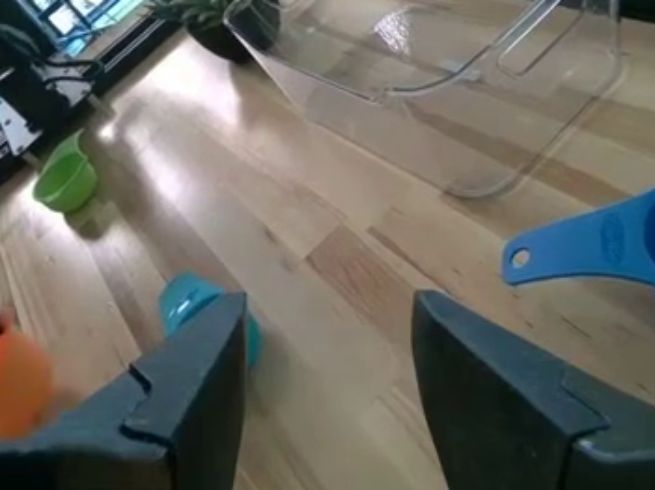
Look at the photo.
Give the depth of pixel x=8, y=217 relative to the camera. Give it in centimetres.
67.0 cm
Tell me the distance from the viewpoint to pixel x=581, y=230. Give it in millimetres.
296 mm
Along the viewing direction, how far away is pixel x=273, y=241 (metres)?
0.452 m
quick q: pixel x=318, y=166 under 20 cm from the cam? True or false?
false
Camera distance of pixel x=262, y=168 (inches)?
20.1 in
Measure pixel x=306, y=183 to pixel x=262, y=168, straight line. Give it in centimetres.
5.7 cm
